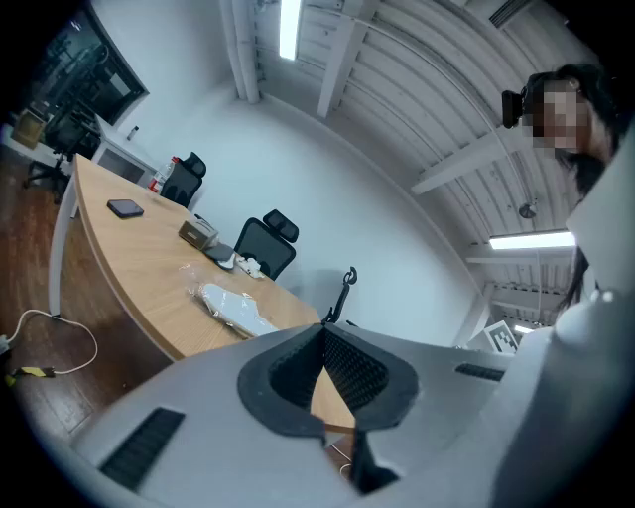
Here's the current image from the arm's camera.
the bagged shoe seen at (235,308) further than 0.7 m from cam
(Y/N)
N.
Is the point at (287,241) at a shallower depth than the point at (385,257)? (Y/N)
Y.
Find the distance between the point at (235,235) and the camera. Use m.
1.62 m.
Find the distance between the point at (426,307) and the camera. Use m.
2.11 m.
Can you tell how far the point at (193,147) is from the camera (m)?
1.47 m.
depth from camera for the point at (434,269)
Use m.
2.13 m.
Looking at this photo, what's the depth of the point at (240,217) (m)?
1.63 m.
